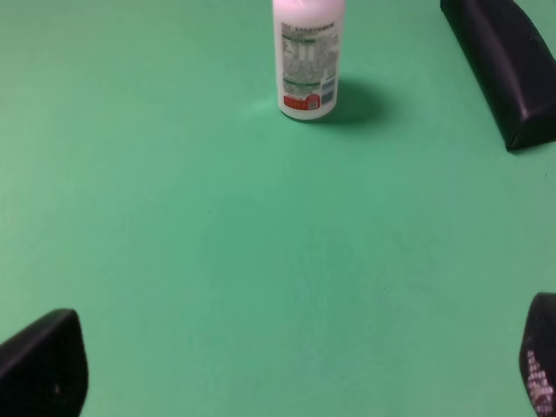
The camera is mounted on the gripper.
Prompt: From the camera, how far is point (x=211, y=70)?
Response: 0.486 m

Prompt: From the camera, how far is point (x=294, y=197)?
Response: 0.412 m

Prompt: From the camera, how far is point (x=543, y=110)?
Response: 0.406 m

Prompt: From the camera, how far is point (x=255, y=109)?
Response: 0.460 m

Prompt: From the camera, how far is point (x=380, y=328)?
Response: 0.356 m

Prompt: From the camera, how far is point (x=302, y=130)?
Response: 0.447 m

